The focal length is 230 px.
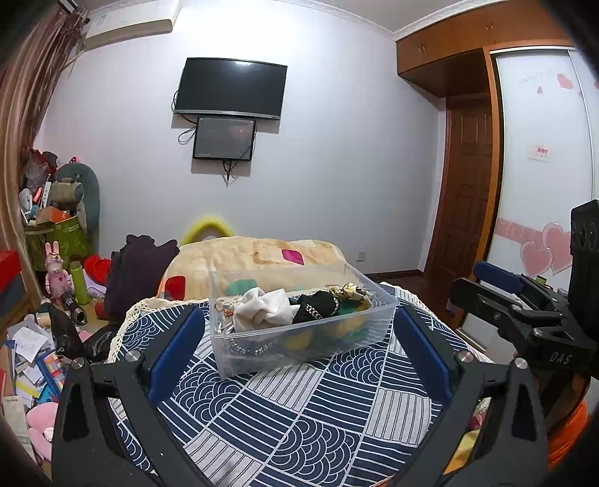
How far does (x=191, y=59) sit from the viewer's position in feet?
3.46

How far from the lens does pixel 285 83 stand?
1.33 metres

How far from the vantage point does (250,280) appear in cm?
37.9

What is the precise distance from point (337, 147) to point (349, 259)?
0.96 m

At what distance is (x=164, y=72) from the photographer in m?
1.07

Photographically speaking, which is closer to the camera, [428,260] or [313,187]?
[313,187]

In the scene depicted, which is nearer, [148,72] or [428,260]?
[148,72]

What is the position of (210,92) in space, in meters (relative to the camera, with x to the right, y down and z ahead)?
(-0.588, -0.982, 1.191)

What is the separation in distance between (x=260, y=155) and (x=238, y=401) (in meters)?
1.52

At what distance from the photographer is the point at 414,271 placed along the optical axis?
7.643 feet

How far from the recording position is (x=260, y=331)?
0.23 metres

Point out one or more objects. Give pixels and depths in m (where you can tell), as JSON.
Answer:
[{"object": "wooden door", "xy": [468, 187], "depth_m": 1.702}, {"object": "white cloth", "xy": [264, 311], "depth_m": 0.245}, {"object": "blue-and-white patterned bedspread", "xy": [285, 420], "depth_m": 0.191}, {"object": "clear plastic bin", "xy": [300, 345]}, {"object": "dark purple garment", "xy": [138, 266], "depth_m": 0.629}, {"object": "floral scrunchie", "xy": [350, 292], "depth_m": 0.311}]

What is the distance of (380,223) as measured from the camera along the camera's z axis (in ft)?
6.58

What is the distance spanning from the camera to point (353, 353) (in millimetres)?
295

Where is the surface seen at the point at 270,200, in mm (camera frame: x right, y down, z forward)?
(-215, -300, 1623)

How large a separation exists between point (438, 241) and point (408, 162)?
87.4cm

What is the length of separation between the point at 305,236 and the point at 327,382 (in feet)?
5.15

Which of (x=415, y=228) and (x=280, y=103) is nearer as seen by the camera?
(x=280, y=103)
